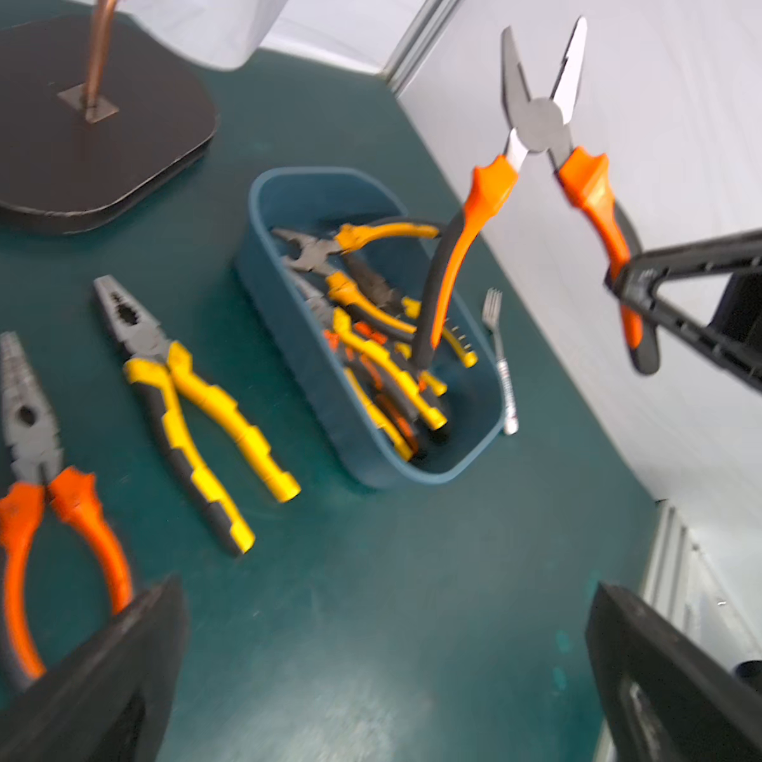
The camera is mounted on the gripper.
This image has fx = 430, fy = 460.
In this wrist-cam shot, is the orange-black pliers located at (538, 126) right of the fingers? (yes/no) Yes.
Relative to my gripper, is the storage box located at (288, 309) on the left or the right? Left.
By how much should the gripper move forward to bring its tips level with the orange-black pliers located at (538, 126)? 14.7cm.
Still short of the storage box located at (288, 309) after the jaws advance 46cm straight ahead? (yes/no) No.
